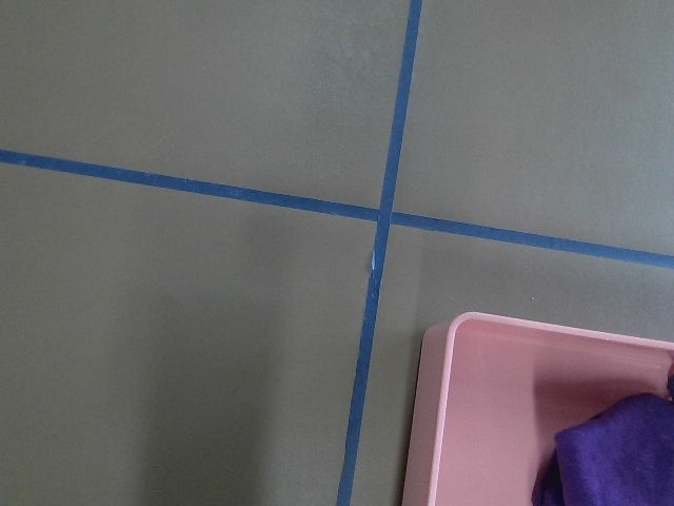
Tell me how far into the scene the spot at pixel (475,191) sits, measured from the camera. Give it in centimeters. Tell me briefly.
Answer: In this image, the depth of the spot at pixel (475,191) is roughly 39.5 cm.
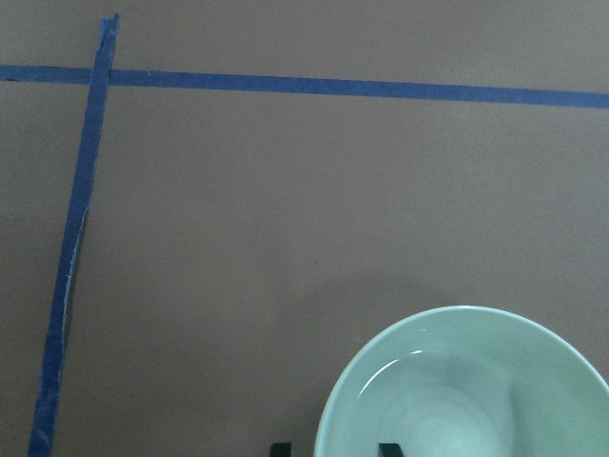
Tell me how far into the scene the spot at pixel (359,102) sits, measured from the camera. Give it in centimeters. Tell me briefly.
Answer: In this image, the depth of the spot at pixel (359,102) is roughly 24.7 cm.
